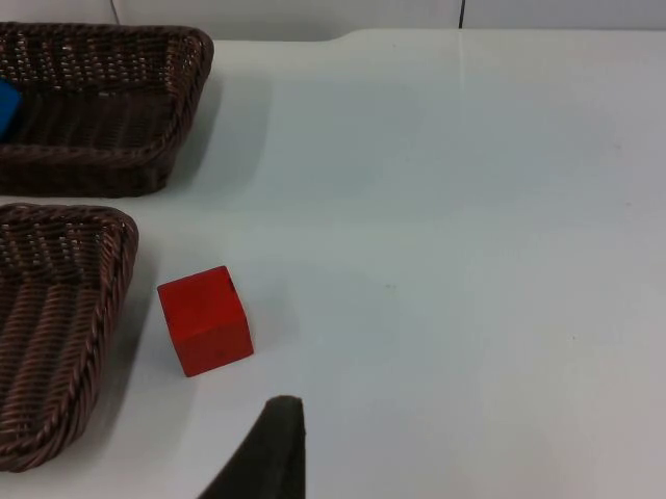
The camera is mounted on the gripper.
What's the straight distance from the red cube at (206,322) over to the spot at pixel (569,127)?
0.394 m

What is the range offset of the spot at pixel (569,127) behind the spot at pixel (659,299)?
0.131 m

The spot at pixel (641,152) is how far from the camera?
0.572 m

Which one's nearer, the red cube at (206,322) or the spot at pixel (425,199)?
the red cube at (206,322)

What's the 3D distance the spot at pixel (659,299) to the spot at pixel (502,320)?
0.116 m

